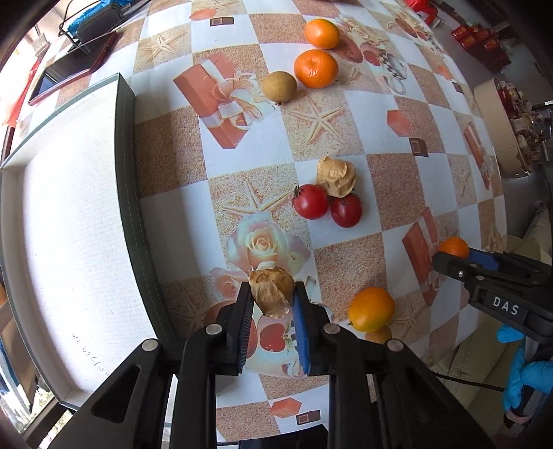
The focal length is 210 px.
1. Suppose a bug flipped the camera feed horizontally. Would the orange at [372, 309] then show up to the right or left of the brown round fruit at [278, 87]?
Left.
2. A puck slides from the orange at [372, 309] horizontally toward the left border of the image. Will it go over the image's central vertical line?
Yes.
